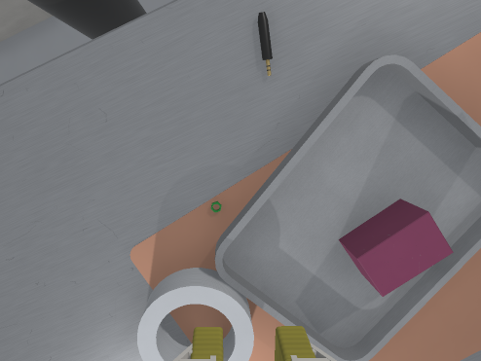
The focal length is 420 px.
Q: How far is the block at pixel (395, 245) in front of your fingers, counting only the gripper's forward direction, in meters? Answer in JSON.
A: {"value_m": 0.212}
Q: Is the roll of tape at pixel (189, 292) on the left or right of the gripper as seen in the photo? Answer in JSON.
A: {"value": "left"}
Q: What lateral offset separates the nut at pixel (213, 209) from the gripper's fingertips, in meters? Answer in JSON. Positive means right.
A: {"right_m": -0.016}
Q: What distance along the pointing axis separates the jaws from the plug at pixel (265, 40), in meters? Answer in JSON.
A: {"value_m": 0.266}
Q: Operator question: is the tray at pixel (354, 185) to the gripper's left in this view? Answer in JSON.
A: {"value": false}
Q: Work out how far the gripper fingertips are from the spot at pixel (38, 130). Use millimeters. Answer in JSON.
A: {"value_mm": 335}
